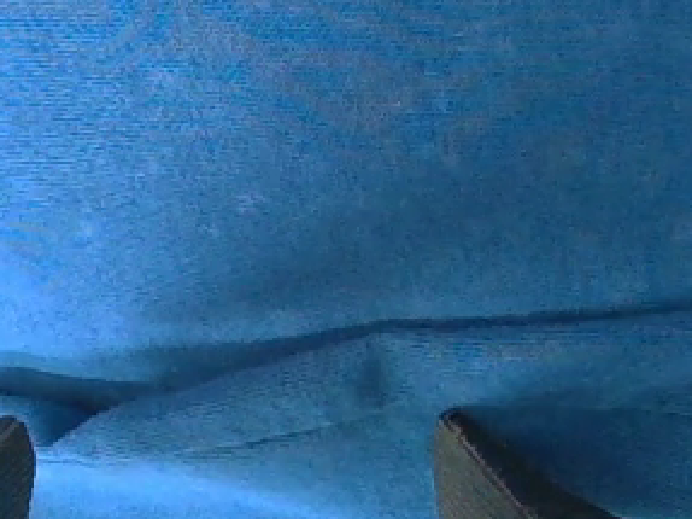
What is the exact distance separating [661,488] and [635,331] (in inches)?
1.07

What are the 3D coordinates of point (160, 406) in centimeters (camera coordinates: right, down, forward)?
(-3.3, 2.6, 16.4)

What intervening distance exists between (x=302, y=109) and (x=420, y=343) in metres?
0.04

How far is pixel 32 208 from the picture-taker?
14.8 centimetres

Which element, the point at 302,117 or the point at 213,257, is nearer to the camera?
the point at 302,117

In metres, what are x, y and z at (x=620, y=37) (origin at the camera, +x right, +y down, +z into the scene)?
(0.027, -0.022, 0.099)

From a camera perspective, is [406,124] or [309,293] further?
[309,293]

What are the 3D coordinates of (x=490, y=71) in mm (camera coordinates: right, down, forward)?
(16, -20, 106)

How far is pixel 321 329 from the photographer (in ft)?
0.47

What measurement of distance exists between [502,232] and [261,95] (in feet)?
0.11

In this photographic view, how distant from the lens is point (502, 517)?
109 millimetres

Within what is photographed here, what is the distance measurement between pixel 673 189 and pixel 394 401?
2.18 inches

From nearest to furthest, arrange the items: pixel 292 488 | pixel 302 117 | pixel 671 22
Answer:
pixel 671 22 < pixel 302 117 < pixel 292 488

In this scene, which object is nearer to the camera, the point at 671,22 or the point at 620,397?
the point at 671,22

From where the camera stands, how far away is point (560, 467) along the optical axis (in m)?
0.14

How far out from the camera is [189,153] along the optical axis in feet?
0.42

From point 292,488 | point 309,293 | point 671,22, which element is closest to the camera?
point 671,22

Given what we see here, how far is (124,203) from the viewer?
0.14 meters

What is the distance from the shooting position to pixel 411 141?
0.12 m

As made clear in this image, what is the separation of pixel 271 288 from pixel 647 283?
0.174 ft

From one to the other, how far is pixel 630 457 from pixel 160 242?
75 mm

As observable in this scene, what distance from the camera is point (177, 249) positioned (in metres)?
0.14

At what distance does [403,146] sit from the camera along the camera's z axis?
11.7 centimetres
